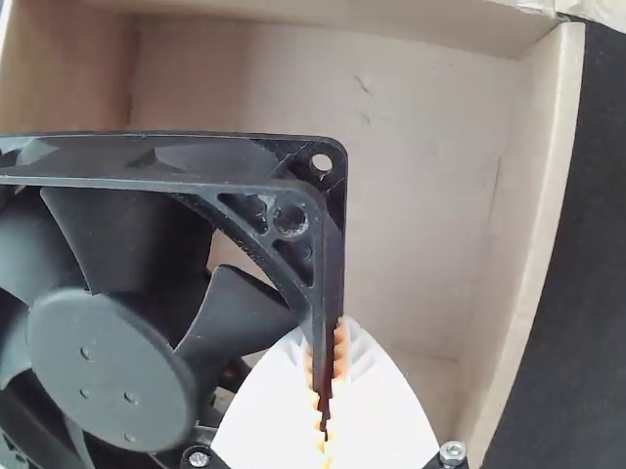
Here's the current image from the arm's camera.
Query: how far is point (280, 376) from point (461, 160) in real life
Report lengths in mm.
Result: 115 mm
Query: If I'm looking through this camera, how far away is point (580, 202)? Report lengths in mm.
Result: 191 mm
Query: please estimate depth for point (393, 128)
Report lengths in mm.
Result: 202 mm
Query: For the log: distance between point (488, 421) and point (423, 356)? Report lengths in mm.
Result: 92 mm
